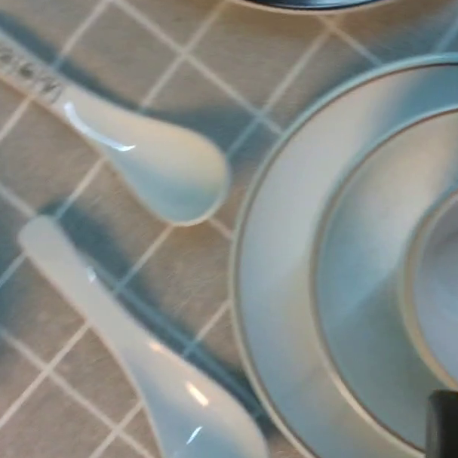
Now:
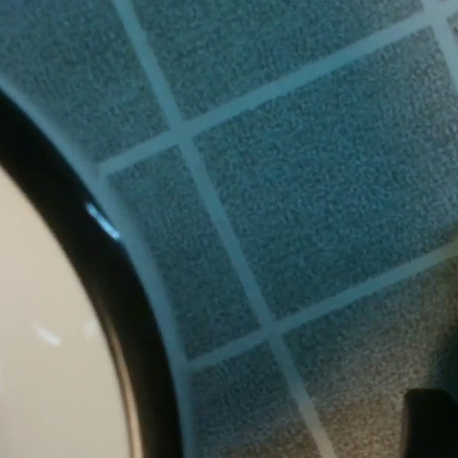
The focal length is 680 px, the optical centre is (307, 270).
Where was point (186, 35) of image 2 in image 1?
out of view
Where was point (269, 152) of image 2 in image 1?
out of view
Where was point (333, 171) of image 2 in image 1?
out of view
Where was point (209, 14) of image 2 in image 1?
out of view
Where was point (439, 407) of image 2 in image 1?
on the gripper
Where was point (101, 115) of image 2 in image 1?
out of view
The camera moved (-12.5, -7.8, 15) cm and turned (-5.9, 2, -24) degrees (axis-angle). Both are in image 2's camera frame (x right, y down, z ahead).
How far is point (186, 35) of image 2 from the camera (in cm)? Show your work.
Same point in image 1: out of view, so can't triangulate
Estimated depth ≈ 10.6 cm
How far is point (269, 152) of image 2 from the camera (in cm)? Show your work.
Same point in image 1: out of view, so can't triangulate
Estimated depth ≈ 10.9 cm
